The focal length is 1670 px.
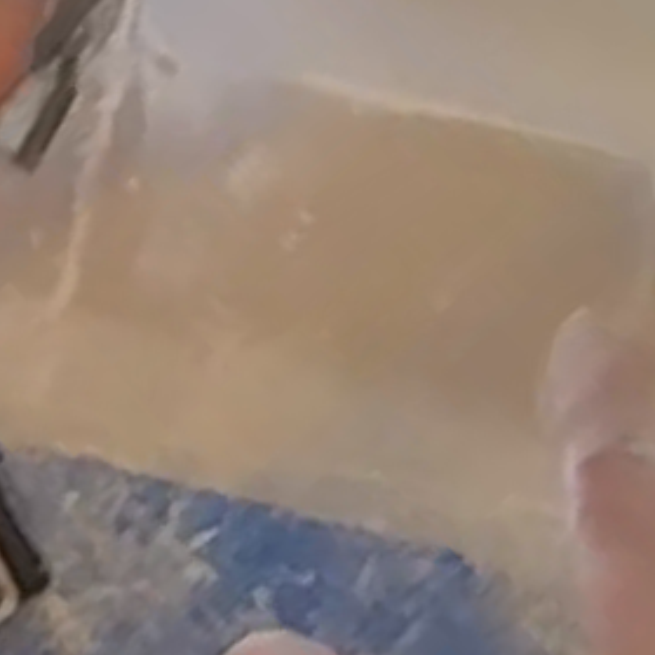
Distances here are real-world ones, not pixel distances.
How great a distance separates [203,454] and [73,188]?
106 millimetres

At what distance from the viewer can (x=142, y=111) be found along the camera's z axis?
60.2 cm

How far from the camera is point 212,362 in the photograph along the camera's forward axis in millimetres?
596

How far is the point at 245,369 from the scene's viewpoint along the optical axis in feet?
1.957

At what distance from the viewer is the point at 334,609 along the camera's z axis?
580 millimetres

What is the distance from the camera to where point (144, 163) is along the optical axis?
1.975 ft

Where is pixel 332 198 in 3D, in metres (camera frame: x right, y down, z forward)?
(0.002, -0.047, 0.606)

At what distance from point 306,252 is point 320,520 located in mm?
95

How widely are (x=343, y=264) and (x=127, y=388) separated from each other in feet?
0.293

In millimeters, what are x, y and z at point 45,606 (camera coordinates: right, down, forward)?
(-96, 95, 574)

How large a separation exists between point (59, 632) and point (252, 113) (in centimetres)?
19.6

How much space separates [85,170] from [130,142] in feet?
0.063

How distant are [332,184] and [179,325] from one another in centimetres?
7.6

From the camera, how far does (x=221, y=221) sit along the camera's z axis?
0.603 meters

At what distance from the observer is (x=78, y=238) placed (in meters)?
0.595

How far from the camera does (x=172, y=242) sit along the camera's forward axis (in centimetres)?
60.0

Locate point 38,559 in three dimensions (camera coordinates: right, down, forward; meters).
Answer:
(-0.099, 0.080, 0.576)

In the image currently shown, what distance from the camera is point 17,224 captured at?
593 millimetres
